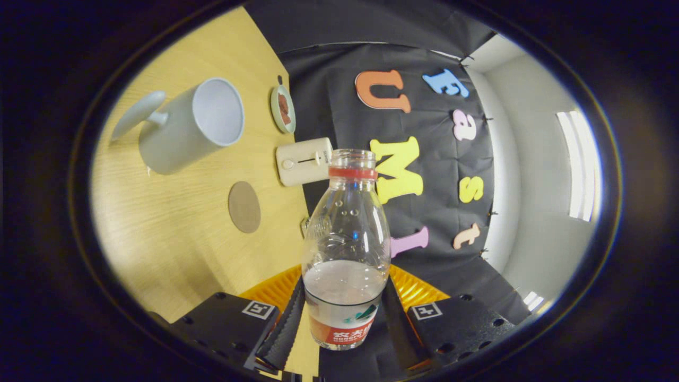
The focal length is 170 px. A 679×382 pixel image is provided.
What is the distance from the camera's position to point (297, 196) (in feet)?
1.846

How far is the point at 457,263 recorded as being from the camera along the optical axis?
110.1cm

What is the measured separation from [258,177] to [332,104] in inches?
24.27

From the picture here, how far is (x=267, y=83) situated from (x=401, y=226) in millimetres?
987

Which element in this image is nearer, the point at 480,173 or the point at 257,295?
the point at 257,295

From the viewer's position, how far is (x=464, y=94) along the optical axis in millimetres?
813

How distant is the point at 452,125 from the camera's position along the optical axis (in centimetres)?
86.2

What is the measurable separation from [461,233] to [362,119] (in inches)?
44.54

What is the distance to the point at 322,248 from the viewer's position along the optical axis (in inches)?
3.82

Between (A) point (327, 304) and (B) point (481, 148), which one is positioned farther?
(B) point (481, 148)

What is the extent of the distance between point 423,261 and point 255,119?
1263 millimetres

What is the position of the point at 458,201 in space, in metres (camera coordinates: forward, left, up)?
(0.996, -0.769, -0.036)

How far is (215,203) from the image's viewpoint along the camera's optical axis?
7.79 inches

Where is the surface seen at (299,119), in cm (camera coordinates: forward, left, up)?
(71.5, 21.0, 41.7)

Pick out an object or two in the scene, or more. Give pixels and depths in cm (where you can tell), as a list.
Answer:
- glazed cup [185,124]
- flat round coaster [244,207]: 26.8 cm
- table [175,233]
- bottle [345,249]: 9.4 cm

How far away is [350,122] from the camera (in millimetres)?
762

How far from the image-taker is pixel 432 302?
67 mm

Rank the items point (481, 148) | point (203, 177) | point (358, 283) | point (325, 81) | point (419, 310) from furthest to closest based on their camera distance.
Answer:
1. point (481, 148)
2. point (325, 81)
3. point (203, 177)
4. point (358, 283)
5. point (419, 310)
